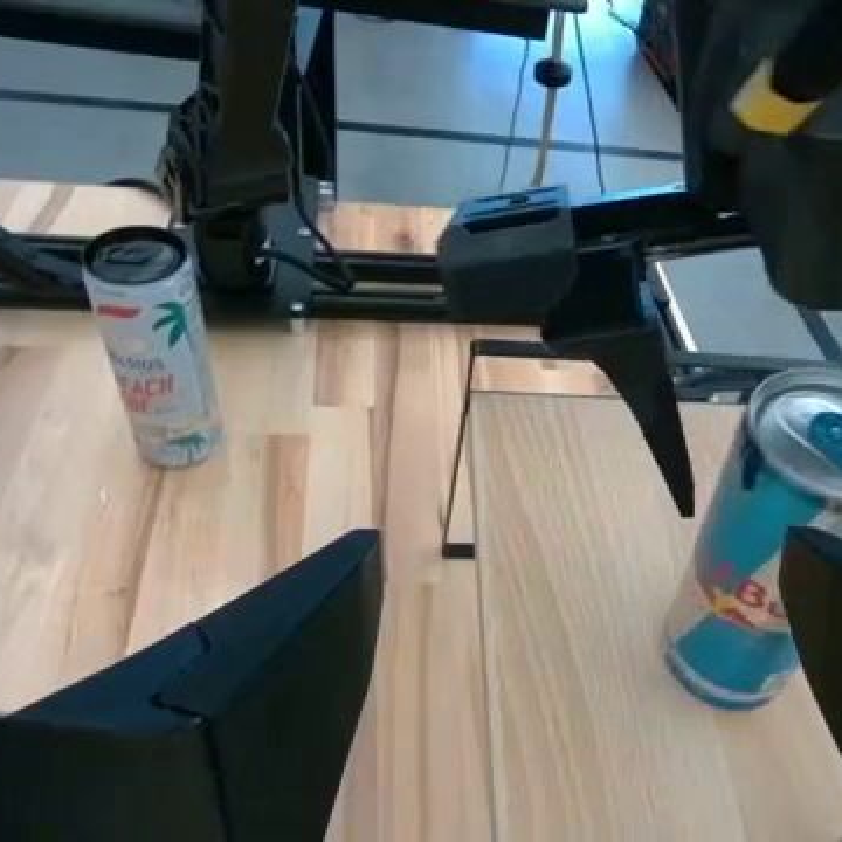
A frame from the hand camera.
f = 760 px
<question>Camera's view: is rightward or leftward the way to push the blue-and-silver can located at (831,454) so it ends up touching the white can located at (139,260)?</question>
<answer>leftward</answer>
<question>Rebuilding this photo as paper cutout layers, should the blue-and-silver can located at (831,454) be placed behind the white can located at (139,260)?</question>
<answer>no</answer>
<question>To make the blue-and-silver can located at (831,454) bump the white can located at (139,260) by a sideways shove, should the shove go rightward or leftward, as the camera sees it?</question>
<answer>leftward</answer>
